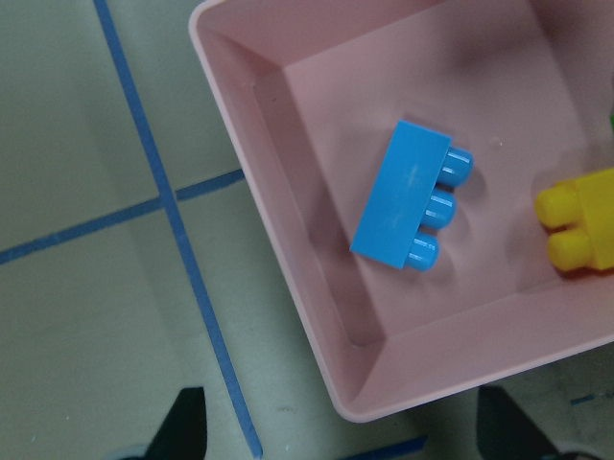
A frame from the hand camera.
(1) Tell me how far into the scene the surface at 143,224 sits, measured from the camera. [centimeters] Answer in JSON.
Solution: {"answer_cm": 35.0}
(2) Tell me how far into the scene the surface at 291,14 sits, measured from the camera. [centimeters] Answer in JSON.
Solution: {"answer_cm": 27.1}
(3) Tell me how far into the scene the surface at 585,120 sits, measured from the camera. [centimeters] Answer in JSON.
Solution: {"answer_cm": 31.6}
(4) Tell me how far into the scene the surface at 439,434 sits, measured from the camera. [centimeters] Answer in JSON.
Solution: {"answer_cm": 33.5}
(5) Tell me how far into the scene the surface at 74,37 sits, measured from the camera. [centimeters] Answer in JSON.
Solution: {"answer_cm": 35.1}
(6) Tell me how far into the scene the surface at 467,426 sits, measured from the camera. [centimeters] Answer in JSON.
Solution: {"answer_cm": 33.3}
